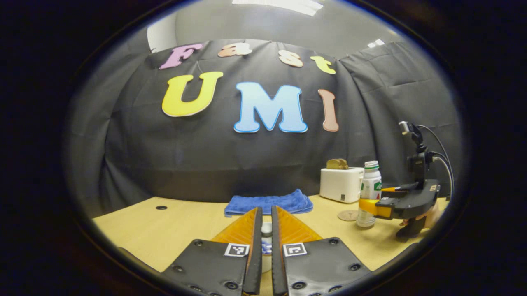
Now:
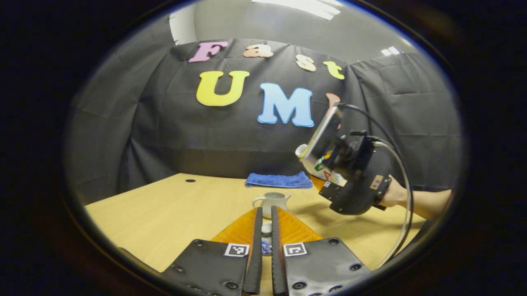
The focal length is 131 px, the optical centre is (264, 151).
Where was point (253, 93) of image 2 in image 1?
[227, 97]
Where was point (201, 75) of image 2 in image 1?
[169, 81]
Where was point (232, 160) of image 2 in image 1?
[207, 182]
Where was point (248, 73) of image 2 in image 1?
[221, 73]
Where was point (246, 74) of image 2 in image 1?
[219, 74]
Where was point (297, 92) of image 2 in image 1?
[283, 90]
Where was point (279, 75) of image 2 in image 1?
[260, 73]
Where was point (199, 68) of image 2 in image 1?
[169, 74]
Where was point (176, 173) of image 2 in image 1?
[152, 196]
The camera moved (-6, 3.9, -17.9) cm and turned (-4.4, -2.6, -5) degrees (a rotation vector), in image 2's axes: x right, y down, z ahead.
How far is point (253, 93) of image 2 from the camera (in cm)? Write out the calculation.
Same point in image 1: (227, 97)
Lens distortion: too large to triangulate
Depth by eye ≈ 76.6 cm
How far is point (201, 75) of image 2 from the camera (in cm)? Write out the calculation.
Same point in image 1: (169, 81)
Lens distortion: too large to triangulate
Depth by eye ≈ 70.5 cm
